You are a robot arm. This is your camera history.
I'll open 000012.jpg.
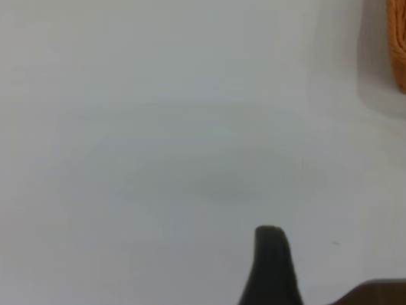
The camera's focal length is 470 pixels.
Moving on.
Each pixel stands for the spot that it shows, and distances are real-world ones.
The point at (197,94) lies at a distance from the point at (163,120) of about 2 inches.
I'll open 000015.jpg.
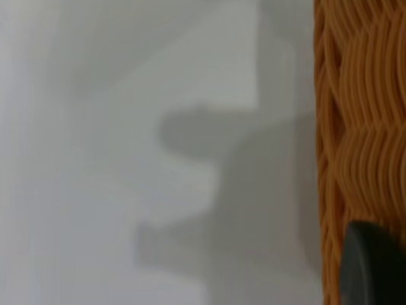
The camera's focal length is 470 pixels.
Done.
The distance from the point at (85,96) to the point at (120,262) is 4 inches.
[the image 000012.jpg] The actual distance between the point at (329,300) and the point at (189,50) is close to 13 inches.
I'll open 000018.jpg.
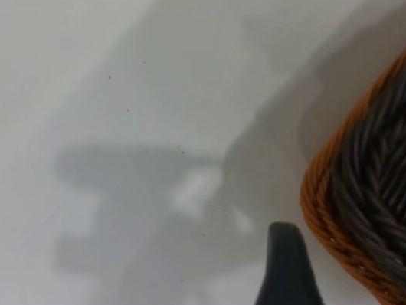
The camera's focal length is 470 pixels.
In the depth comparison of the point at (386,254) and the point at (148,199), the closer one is the point at (386,254).
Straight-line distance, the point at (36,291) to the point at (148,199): 4 inches.
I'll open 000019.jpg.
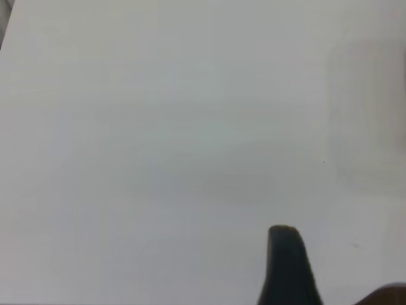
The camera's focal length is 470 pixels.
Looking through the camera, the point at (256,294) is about 18 inches away.
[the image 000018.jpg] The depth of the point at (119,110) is 14 inches.
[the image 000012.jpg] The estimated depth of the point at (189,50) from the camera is 23 inches.
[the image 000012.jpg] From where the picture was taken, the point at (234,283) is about 18 inches away.
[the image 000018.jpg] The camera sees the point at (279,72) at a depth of 15 inches.
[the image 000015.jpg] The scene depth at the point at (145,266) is 11 inches.
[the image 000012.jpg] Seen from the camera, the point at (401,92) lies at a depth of 22 inches.
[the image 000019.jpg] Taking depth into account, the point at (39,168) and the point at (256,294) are 11 inches apart.
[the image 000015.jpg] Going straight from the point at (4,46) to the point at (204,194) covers 6 inches.
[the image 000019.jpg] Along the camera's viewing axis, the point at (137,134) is 22 inches out.
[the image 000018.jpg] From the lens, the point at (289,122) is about 15 inches away.
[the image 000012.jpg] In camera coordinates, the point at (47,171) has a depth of 21 inches.
